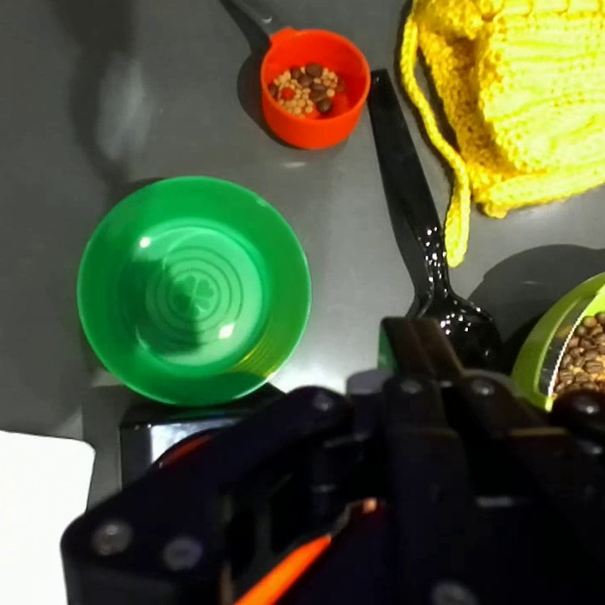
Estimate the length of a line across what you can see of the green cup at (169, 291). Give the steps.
True size ≈ 12.0 cm
Edges: (76, 291), (310, 291)
Size in pixels = 310 - 76 = 234 px
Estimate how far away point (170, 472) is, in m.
0.099
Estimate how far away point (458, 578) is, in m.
0.071
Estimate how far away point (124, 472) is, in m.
0.292
